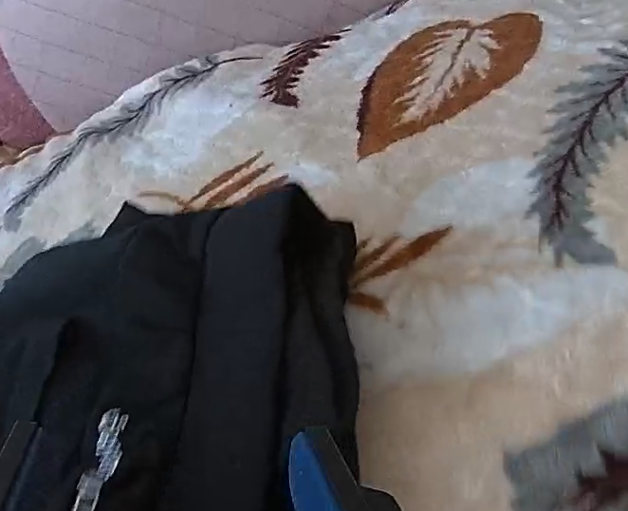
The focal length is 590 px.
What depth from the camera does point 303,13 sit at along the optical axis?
0.48 m

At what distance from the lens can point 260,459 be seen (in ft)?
0.58

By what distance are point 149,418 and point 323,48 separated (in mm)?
333

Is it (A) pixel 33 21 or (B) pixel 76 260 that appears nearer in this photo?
(B) pixel 76 260

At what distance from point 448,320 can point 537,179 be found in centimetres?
8.9

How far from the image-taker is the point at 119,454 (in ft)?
0.59

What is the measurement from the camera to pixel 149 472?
175 mm

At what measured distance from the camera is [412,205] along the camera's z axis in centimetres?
27.6

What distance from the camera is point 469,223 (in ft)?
0.84

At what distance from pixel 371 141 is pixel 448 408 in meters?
0.17

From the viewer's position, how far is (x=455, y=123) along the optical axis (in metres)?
0.31

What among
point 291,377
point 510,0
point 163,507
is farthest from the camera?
point 510,0

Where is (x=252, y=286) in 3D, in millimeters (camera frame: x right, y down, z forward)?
(-22, 11, 212)

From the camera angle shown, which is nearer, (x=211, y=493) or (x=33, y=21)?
(x=211, y=493)

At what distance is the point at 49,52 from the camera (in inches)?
19.24

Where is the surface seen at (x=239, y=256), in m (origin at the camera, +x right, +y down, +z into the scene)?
(-0.028, 0.001, 0.219)

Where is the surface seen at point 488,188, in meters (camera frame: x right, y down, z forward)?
(0.084, -0.031, 0.269)

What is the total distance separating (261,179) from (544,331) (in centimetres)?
18.0

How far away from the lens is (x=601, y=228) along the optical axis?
0.23m

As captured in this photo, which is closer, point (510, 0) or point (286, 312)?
point (286, 312)

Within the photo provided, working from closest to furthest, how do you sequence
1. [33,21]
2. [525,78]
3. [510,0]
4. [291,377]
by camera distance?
[291,377] → [525,78] → [510,0] → [33,21]

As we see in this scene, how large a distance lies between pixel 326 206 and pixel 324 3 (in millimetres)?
262

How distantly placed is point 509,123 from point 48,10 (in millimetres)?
417
